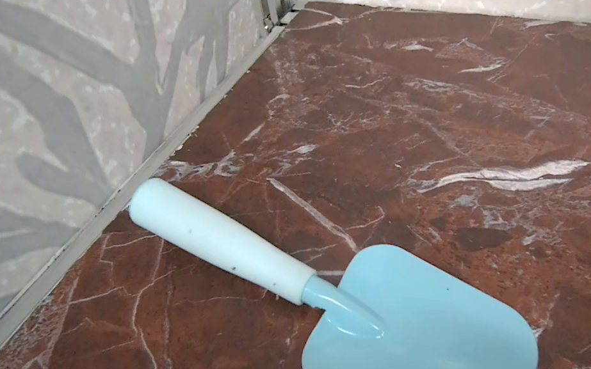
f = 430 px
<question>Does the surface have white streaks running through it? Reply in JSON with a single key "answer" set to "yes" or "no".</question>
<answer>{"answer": "yes"}</answer>
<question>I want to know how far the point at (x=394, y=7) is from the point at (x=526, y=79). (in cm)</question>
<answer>15.8 centimetres</answer>
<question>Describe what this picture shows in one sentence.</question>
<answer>A light blue trowel with a pale handle lies on a reddish-brown marbled surface with white veins, next to a grey and off-white patterned wall.</answer>
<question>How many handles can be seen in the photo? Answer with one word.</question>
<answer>One</answer>
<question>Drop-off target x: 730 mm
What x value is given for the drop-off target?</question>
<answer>The drop-off target's x value is 730 mm.</answer>
